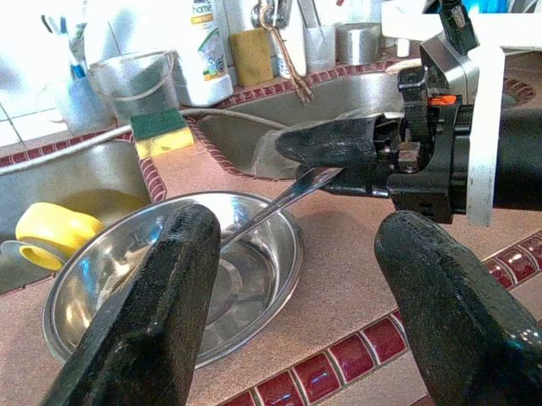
The surface at 490,47 is how far from the surface at 498,93 in cm?
=> 3.5
Compute the depth of the surface at 390,21 in camera coordinates. In cm, please.
=> 63.3
distance the surface at 46,241 and the surface at 185,75
In cm, please.
=> 30.7
What's the extra depth of the surface at 185,75 beyond the surface at 490,47 in cm?
=> 36.1
Taking the surface at 498,93 as the reference, how far behind it is the surface at 63,288 in depth in cm?
=> 4.3
Could you check if the surface at 116,128 is closer to the camera than 100 centimeters?
=> yes
In the actual world, the surface at 116,128 is how far from the surface at 63,288 in cm?
=> 35.7
